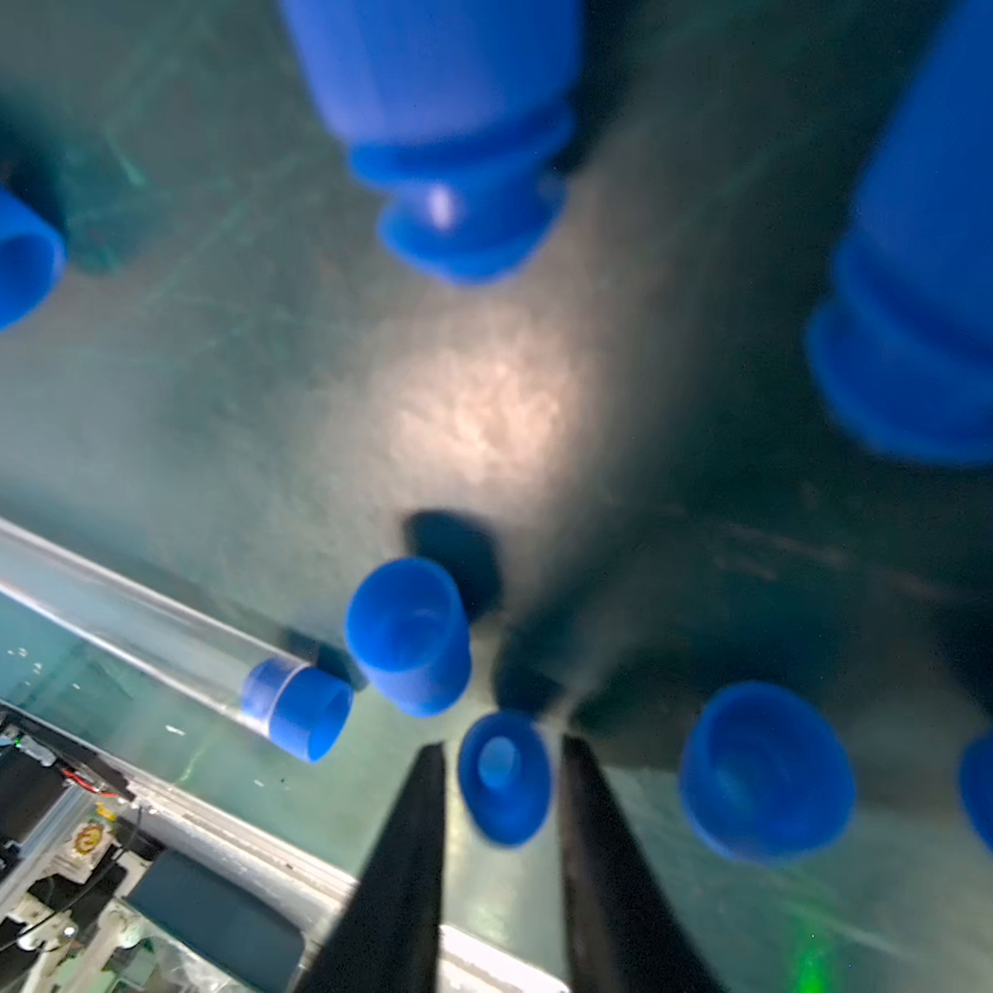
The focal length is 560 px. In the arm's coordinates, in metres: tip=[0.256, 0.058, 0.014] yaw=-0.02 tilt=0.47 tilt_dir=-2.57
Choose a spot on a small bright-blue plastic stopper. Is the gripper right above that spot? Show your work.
Small bright-blue plastic stopper: pixel (504, 763)
Going straight down, the gripper lands at: (515, 725)
Error right in the picture ~ 0.002 m
Error up in the picture ~ 0.012 m (measured in the arm's xy plane; from this camera angle, the point appears below the landing spot)
Picture right, in the arm's axes = (cos(yaw), sin(yaw)) = (cos(-0.02), sin(-0.02)) = (1.000, -0.020)
Picture up, in the arm's axes = (-sin(yaw), cos(yaw)) = (0.020, 1.000)
Move = error right * picture right + error up * picture up = 0.002 * (1.000, -0.020) + 0.012 * (0.020, 1.000) = (0.002, 0.012) m
Target = tip + move = (0.256, 0.058) + (0.002, 0.012) = (0.258, 0.070) m
Distance to move = sqrt(0.002**2 + 0.012**2) = 0.012 m
Lined up (within 0.02 m)? 0.012 < 0.02, so yes
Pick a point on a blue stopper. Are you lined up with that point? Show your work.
Blue stopper: pixel (405, 611)
Going straight down, the gripper lands at: (515, 725)
Error right in the picture ~ -0.012 m
Error up in the picture ~ 0.042 m
Picture right, in the arm's axes = (cos(yaw), sin(yaw)) = (cos(-0.02), sin(-0.02)) = (1.000, -0.020)
Picture up, in the arm's axes = (-sin(yaw), cos(yaw)) = (0.020, 1.000)
Move = error right * picture right + error up * picture up = -0.012 * (1.000, -0.020) + 0.042 * (0.020, 1.000) = (-0.011, 0.042) m
Target = tip + move = (0.256, 0.058) + (-0.011, 0.042) = (0.245, 0.100) m
Distance to move = sqrt((-0.011)**2 + 0.042**2) = 0.043 m
Lined up (within 0.02 m)? 0.043 >= 0.02, so no
